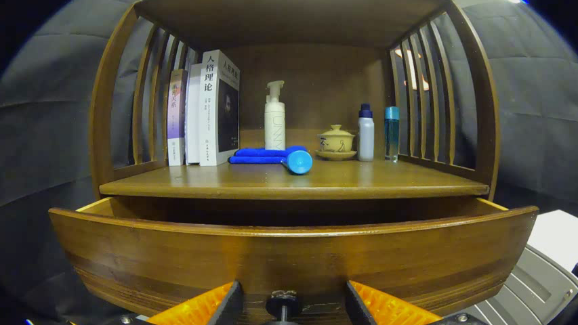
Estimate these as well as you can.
Query: the blue cylinder at pixel (298, 162) further from lens than the folded blue cloth at pixel (260, 154)
(yes/no)
Result: No
Query: What's the depth of pixel (352, 278) in this frame? [cm]
Result: 13.0 cm
Query: If you stretched a string from the saucer at pixel (337, 156) straight to the folded blue cloth at pixel (260, 154), how long would it be? [cm]
Result: 15.3 cm
Query: Is pixel (292, 95) farther from the camera than the saucer at pixel (337, 156)? (yes/no)
Result: Yes
Query: How far off is the pump bottle at pixel (274, 116) from whoever took this picture? [cm]
Result: 45.2 cm
